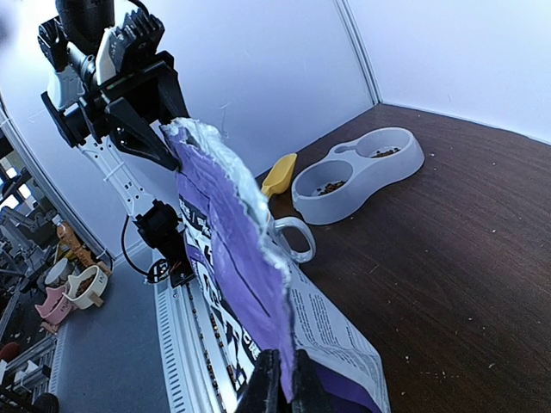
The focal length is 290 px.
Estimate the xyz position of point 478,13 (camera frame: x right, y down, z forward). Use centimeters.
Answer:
(42.0, -40.4, 42.5)

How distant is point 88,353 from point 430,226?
0.731 meters

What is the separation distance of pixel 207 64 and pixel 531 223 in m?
0.793

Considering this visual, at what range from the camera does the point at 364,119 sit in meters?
0.837

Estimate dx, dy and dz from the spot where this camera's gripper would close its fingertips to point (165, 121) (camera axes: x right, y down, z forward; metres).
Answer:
(-0.115, -0.137, 0.177)

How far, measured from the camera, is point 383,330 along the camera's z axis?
0.327 m

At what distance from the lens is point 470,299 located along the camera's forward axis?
0.300 m

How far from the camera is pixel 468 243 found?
363 mm

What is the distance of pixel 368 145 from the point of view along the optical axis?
63.5 centimetres

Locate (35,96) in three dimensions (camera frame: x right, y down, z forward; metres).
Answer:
(-0.633, -0.280, 0.538)

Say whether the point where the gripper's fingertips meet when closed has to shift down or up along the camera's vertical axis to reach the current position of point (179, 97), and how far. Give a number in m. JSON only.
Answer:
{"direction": "up", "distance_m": 0.149}

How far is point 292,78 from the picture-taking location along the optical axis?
2.651ft

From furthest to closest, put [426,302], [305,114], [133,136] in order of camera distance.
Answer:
[305,114], [426,302], [133,136]

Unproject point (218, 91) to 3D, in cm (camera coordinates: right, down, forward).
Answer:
(-16.6, -30.6, 74.2)

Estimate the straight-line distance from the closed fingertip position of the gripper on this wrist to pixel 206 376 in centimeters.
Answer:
35.8

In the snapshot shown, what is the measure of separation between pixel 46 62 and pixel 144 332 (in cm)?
69.8

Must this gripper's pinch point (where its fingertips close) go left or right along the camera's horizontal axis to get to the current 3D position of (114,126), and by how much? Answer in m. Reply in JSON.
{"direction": "left", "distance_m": 0.154}

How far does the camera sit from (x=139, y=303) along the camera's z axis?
572 mm

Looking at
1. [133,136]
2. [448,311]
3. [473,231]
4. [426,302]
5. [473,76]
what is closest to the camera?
[133,136]

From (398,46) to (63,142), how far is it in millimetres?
959

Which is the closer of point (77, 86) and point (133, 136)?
point (133, 136)

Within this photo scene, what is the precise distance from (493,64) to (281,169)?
56.0 centimetres

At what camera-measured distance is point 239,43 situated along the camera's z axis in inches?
28.07

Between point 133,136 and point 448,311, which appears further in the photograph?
point 448,311

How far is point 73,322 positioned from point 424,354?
816mm

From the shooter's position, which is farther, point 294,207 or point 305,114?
point 305,114

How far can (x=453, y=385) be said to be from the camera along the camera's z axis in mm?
233
